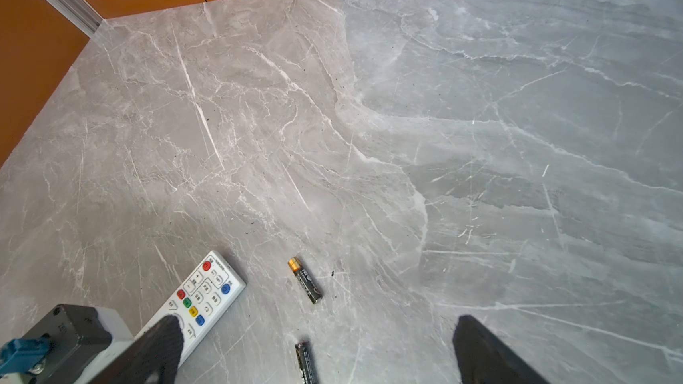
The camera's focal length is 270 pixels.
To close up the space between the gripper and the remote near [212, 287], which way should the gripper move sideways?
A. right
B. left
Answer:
B
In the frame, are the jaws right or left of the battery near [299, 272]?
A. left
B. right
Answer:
B
